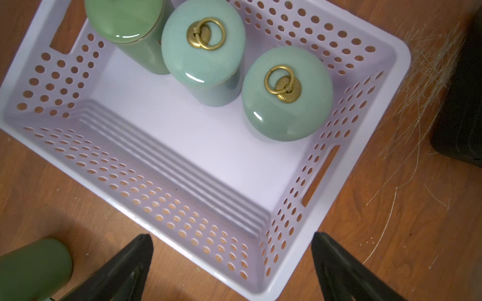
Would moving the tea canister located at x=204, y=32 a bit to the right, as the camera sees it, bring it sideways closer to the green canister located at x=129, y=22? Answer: no
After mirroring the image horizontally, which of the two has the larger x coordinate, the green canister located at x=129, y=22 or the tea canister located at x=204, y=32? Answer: the green canister
